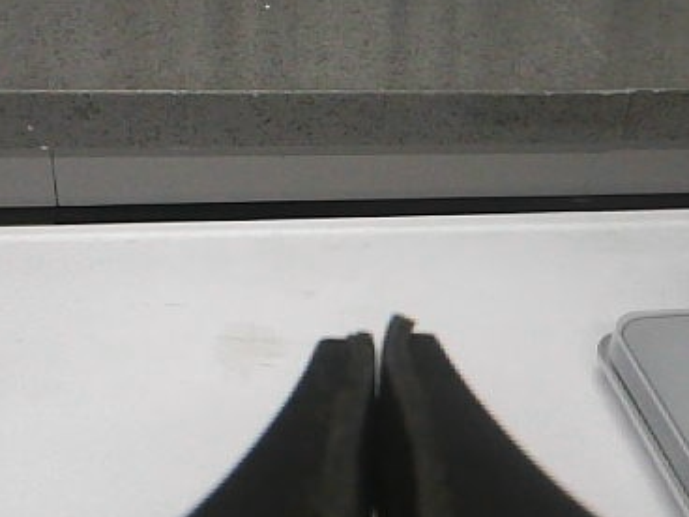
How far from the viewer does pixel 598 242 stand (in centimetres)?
61.3

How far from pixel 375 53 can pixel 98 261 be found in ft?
0.75

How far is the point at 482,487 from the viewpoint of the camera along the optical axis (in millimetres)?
83

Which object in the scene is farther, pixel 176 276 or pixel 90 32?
pixel 90 32

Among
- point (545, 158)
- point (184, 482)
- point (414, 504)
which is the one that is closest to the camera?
point (414, 504)

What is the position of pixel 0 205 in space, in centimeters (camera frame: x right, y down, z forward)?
(-22.0, -3.5, 59.9)

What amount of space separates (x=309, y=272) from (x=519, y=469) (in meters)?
0.49

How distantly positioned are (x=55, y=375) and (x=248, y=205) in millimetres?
180

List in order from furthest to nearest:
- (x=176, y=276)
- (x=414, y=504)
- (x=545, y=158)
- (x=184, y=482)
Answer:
(x=545, y=158) → (x=176, y=276) → (x=184, y=482) → (x=414, y=504)

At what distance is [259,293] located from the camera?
0.55 meters

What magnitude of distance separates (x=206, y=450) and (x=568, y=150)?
32.0 cm

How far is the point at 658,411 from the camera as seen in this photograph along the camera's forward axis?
43.2 centimetres

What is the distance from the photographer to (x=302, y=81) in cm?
57.7

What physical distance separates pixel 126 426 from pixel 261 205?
20.0 cm

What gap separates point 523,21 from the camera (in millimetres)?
690

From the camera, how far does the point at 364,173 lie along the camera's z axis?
610 millimetres

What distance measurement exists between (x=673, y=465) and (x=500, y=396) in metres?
0.10

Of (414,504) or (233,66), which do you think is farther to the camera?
(233,66)

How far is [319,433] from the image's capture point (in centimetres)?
9.5

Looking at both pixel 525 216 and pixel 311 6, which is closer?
pixel 525 216

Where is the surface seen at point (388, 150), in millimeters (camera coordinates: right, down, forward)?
(29, -71, 600)

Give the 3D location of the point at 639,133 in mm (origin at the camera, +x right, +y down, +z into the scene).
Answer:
(198, -83, 607)

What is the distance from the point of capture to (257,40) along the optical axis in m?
0.63
